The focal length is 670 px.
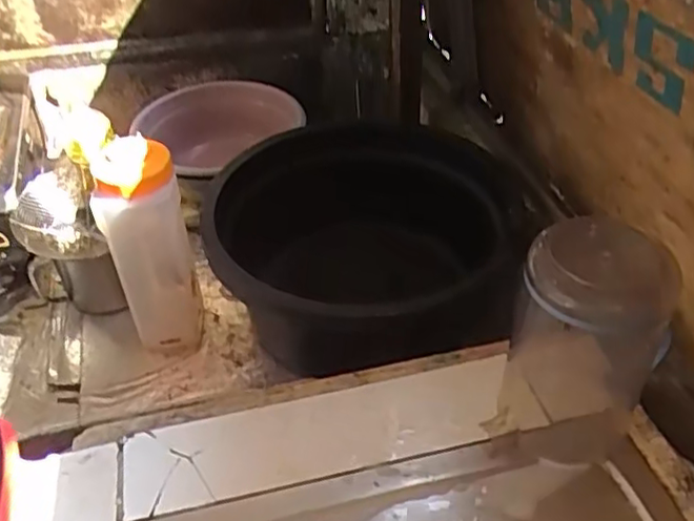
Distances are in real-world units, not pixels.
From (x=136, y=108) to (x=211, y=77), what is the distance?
0.17 m

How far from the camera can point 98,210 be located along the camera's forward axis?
2.675ft

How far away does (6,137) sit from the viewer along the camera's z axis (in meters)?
1.15

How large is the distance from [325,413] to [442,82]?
858mm

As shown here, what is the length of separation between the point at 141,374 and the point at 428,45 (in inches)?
42.71

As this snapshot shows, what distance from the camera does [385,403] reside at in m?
0.68

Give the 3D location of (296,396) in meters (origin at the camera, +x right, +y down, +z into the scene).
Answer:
(-0.052, 0.139, 0.686)

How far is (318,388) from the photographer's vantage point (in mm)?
698

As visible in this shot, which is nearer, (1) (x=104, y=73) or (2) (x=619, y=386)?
(2) (x=619, y=386)

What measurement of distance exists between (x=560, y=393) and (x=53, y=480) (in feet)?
1.62

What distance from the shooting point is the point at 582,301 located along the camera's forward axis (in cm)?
49.8

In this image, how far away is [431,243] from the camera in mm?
1102

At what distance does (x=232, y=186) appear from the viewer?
1.30 m

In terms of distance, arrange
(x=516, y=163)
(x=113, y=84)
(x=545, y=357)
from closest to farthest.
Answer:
(x=545, y=357)
(x=516, y=163)
(x=113, y=84)

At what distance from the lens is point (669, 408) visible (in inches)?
26.99

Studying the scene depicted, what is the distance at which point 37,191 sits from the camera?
1037 millimetres

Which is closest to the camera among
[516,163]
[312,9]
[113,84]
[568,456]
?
[568,456]

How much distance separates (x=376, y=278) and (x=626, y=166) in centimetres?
59.5

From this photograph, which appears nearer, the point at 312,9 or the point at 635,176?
the point at 635,176

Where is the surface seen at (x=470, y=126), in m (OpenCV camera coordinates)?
(0.205, -0.223, 1.120)

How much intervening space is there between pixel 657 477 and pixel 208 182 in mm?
836

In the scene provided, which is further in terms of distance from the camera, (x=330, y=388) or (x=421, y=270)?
(x=421, y=270)

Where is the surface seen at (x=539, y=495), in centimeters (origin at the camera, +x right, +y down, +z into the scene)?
(16.8, 20.5, 58.7)
